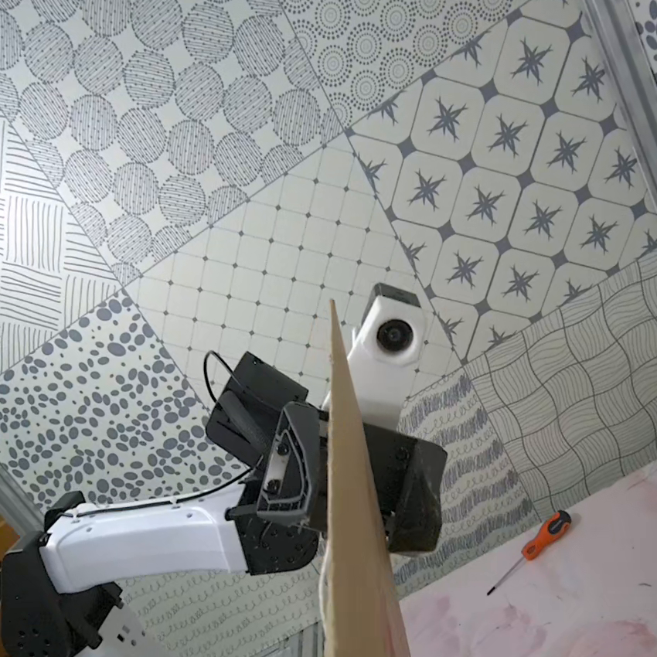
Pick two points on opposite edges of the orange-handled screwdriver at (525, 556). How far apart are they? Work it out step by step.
Physical span ≈ 15.5 cm
Edges: (488, 594), (568, 514)
Span in pixels = √((568 - 488)² + (594 - 514)²) = 113 px
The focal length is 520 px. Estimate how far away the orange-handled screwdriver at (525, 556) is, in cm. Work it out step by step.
Distance = focal length × physical span / span in pixels = 520 × 15.5 / 113 = 71.3 cm
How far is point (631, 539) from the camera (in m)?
0.670
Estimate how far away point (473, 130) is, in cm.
65.9
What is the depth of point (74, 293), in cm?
71.2
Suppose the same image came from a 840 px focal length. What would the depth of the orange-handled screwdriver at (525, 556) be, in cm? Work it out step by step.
Distance = focal length × physical span / span in pixels = 840 × 15.5 / 113 = 115.2 cm
